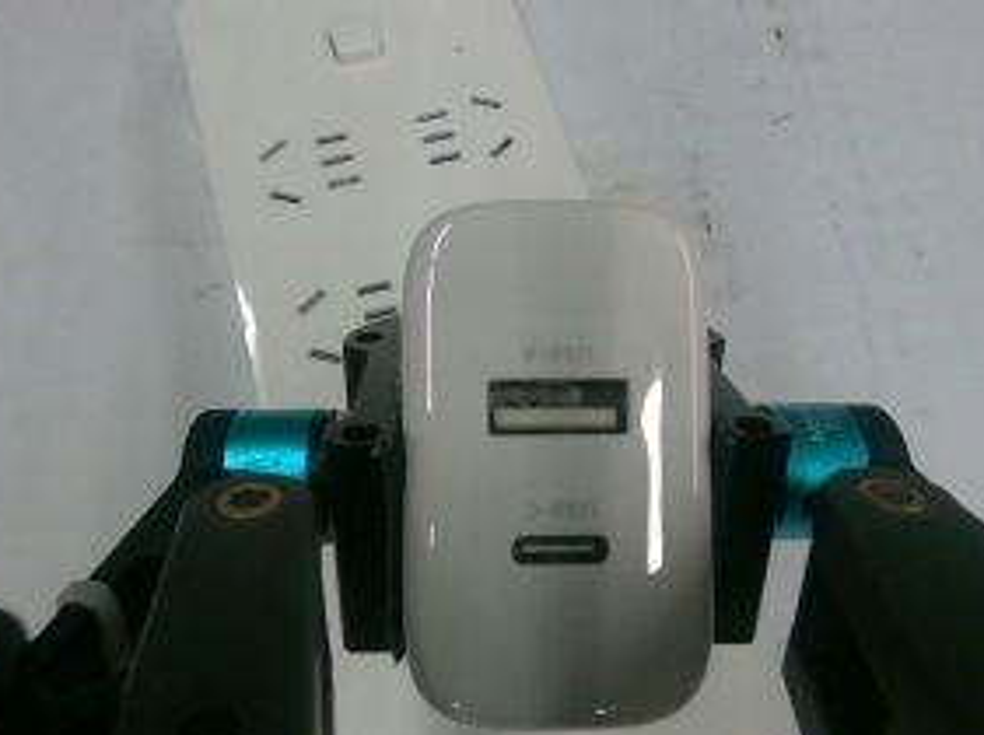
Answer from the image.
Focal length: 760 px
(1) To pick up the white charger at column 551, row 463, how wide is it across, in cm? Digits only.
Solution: 3.6
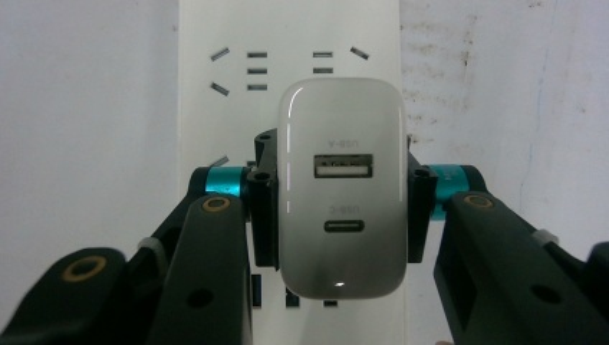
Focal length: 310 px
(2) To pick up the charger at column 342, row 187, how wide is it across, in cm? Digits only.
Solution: 3.6
